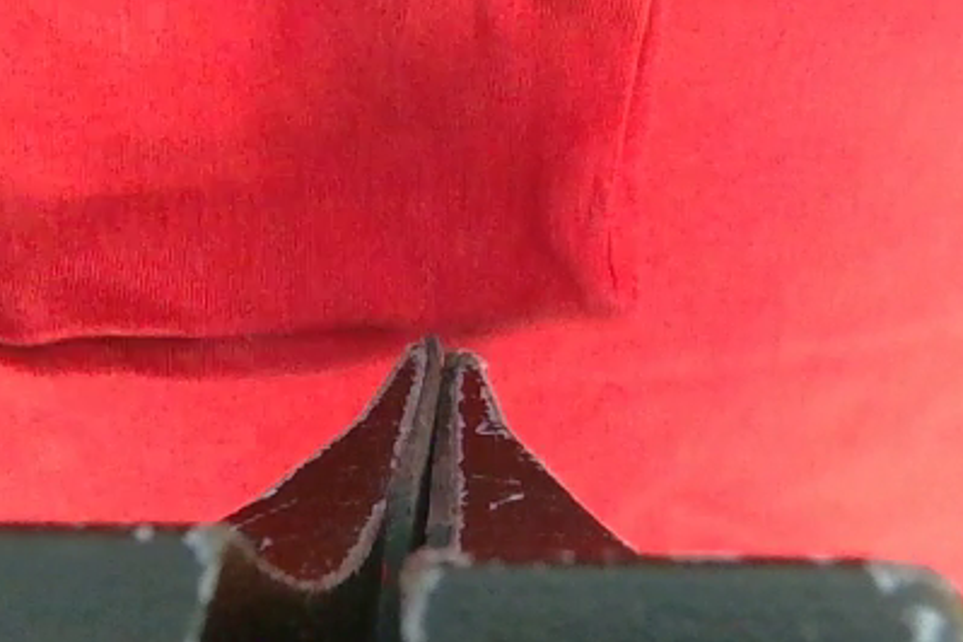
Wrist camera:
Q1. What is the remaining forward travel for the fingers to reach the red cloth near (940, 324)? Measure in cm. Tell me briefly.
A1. 4.9 cm in the pointing direction.

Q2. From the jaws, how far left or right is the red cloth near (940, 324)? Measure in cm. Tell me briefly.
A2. 11.3 cm to the right.

